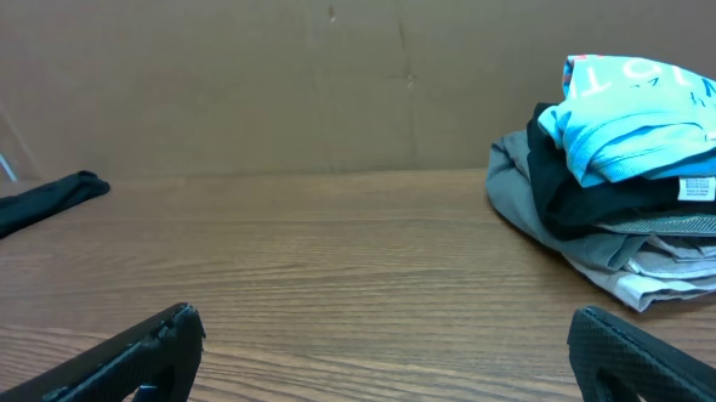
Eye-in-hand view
<question>In gripper-forward terms, how far away is the grey garment seen at (602, 250) from the tips in inches? Number only.</question>
<answer>8.0</answer>
<question>Tell me the along-axis distance from the gripper's tips to the light blue T-shirt seen at (648, 122). [inches] Number only.</question>
<answer>9.5</answer>
<question>Which way is the grey garment seen at (602, 250), left or right of the gripper jaws?</question>
<answer>right</answer>
<question>How much farther forward along the tool axis is the white tag seen at (697, 187) than the fingertips in inches? Number only.</question>
<answer>7.9</answer>
<question>Is the light blue T-shirt seen at (648, 122) positioned to the left or right of the gripper in this frame?</question>
<answer>right</answer>
